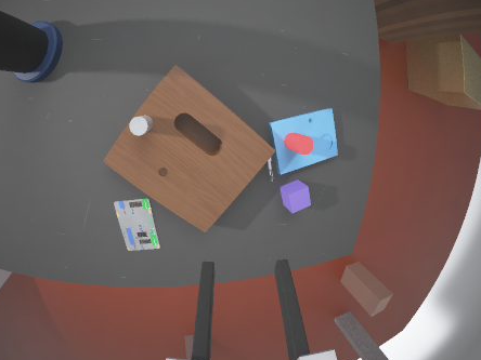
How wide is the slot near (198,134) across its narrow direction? ~0.024 metres.
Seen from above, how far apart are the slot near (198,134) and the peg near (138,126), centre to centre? ~0.065 metres.
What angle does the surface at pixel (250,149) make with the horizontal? ~0 degrees.
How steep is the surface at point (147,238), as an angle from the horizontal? ~0 degrees.
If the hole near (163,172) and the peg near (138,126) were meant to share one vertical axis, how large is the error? ~0.062 metres.
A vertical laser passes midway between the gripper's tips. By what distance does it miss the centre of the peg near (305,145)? ~0.126 metres.
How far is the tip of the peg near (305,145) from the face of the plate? ~0.038 metres.
